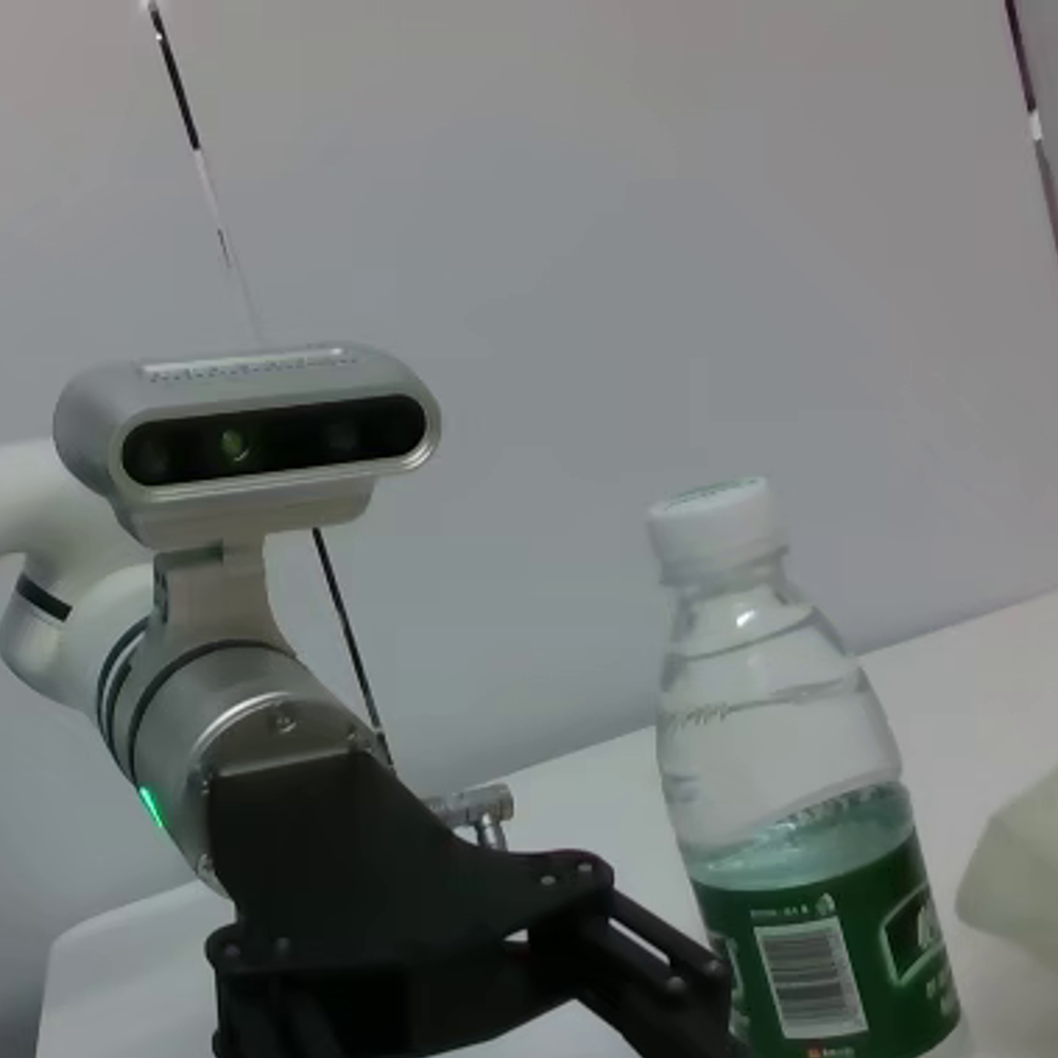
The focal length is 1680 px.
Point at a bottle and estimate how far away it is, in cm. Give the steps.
Position in the image: (802, 866)
Edge pixels: (681, 856), (908, 799)
Span in the image = sqrt((908 - 681)**2 + (856 - 799)**2) = 234 px
Physical span ~ 5.8 cm
Depth = focal length * physical span / span in the image = 1680 * 5.8 / 234 = 41.6 cm
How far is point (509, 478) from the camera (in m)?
0.870
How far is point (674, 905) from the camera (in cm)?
64.8
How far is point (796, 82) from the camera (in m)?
0.836
